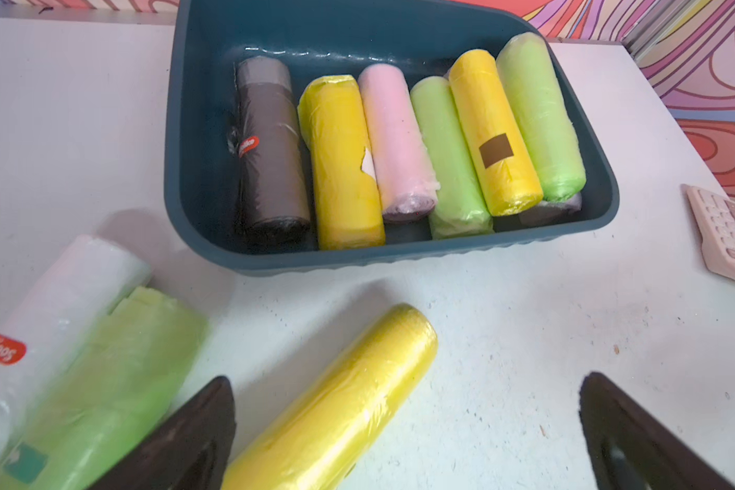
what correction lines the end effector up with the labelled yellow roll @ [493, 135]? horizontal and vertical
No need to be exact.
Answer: right 7 centimetres, up 0 centimetres
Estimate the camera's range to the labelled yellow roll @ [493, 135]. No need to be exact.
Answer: roughly 28 centimetres
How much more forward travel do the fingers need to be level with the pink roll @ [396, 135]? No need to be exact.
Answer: roughly 22 centimetres
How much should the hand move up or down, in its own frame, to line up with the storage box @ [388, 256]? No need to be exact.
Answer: down 4 centimetres
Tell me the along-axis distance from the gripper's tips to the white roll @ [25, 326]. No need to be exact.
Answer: roughly 7 centimetres
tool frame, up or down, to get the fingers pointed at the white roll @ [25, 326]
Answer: down
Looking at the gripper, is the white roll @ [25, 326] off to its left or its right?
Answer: left
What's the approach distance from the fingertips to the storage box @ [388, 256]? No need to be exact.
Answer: roughly 12 centimetres
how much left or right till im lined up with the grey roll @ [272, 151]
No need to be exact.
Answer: left 10 centimetres
